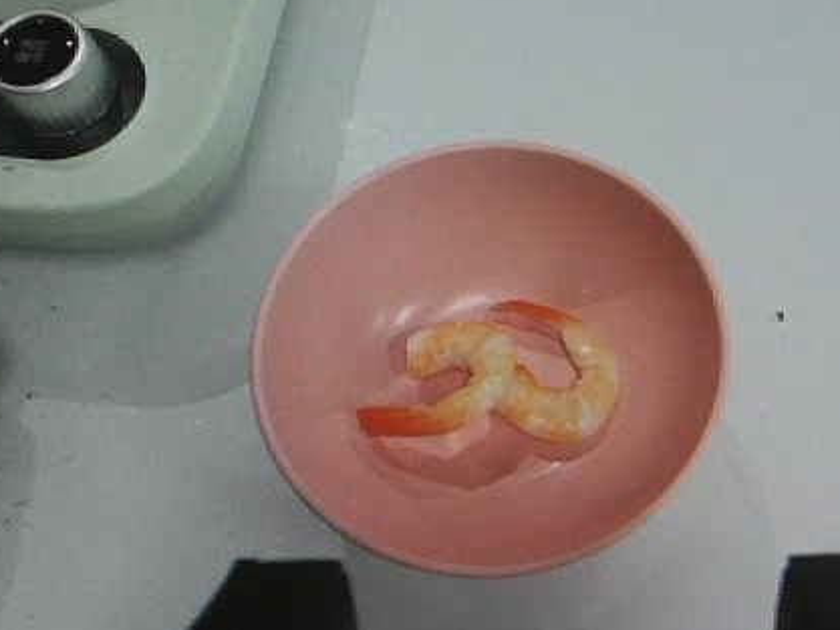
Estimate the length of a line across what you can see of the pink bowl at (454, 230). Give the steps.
Physical span ~ 13.2 cm
Edges: (254, 359), (724, 359)
Span in pixels = 724 - 254 = 470 px
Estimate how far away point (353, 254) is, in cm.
30.9
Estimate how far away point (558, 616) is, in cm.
30.9
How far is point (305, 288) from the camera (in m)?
0.298
